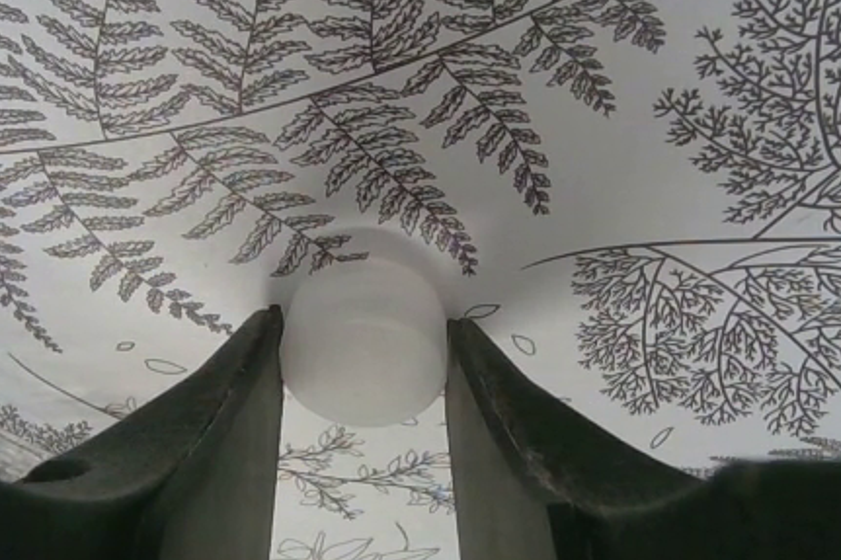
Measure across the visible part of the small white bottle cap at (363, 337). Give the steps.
Real span ~ 3.2 cm
Edge pixels: (363, 260), (363, 426)
Span in pixels = 426 - 260 = 166 px
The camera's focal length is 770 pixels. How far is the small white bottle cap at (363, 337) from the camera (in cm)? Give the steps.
Distance from the camera = focal length * real span / span in pixels = 770 * 3.2 / 166 = 14.8 cm
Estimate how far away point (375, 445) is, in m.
0.173
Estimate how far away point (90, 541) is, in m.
0.048
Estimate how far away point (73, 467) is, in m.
0.075
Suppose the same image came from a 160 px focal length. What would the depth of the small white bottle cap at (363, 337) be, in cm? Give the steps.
Distance from the camera = focal length * real span / span in pixels = 160 * 3.2 / 166 = 3.1 cm
